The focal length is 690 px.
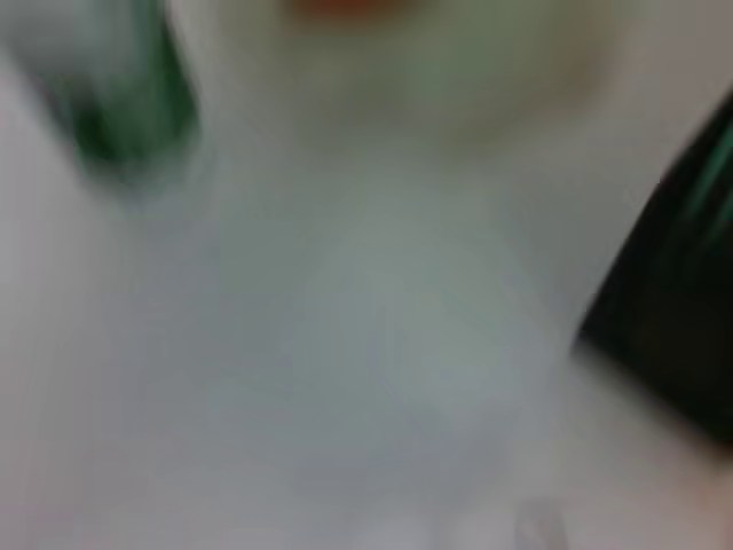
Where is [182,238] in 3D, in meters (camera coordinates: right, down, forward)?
(-0.082, -0.016, 0.297)

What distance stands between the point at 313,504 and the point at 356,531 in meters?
0.018

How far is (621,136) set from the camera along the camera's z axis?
30.9 cm

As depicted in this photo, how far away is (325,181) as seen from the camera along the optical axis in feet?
1.007

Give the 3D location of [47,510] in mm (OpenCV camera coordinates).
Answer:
(-121, 86, 259)

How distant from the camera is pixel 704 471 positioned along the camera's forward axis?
25.5 centimetres

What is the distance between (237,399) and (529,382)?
0.373ft

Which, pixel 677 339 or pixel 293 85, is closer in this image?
pixel 677 339

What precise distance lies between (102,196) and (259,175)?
70 mm

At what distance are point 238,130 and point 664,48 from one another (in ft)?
0.657

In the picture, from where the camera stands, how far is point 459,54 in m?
0.323

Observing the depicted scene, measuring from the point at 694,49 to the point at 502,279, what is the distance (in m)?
0.147

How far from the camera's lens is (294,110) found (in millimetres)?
321

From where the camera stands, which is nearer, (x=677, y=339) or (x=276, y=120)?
(x=677, y=339)

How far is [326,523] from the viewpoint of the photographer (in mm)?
252

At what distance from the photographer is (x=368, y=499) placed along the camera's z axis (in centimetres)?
25.5

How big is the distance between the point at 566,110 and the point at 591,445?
148 mm

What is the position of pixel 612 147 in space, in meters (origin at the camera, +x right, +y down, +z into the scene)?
(0.105, -0.057, 0.307)

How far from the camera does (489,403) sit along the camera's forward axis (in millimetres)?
267

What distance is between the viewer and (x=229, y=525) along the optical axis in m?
0.253
